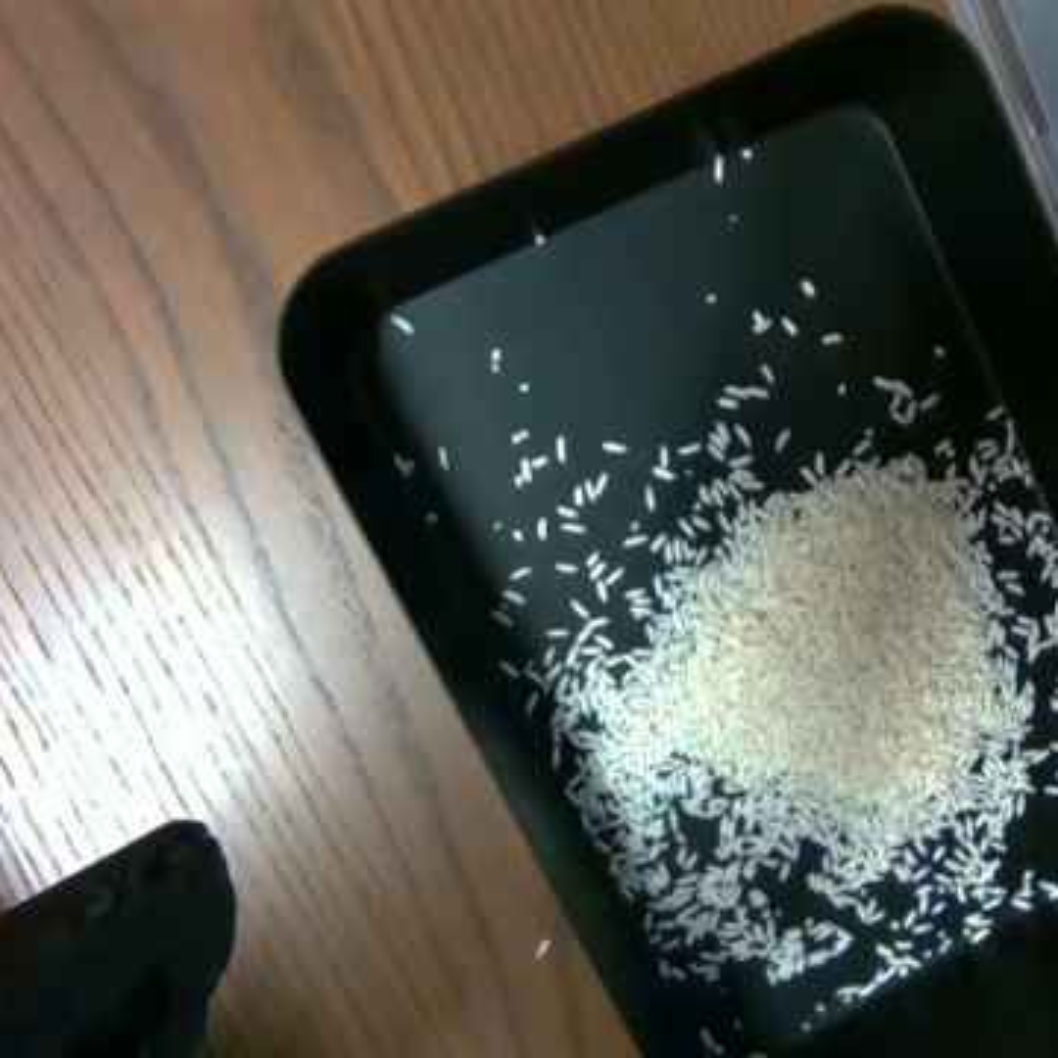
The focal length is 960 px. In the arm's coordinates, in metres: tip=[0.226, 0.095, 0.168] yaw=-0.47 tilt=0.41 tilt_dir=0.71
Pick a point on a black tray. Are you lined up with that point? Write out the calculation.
Black tray: at (880, 204)
Going straight down, the gripper lands at: (551, 605)
Offset right in the image ≈ 0.092 m
Offset up in the image ≈ 0.113 m
Image right, in the arm's axes = (cos(yaw), sin(yaw)) = (cos(-0.47), sin(-0.47)) = (0.892, -0.453)
Image up, in the arm's axes = (-sin(yaw), cos(yaw)) = (0.453, 0.892)
Move = offset right · image right + offset up · image up = 0.092 · (0.892, -0.453) + 0.113 · (0.453, 0.892) = (0.133, 0.059) m
New position = tip + move = (0.226, 0.095) + (0.133, 0.059) = (0.359, 0.154) m
Length of the move = √(0.133² + 0.059²) = 0.145 m
Lined up (within 0.02 m)? 0.145 ≥ 0.02, so no
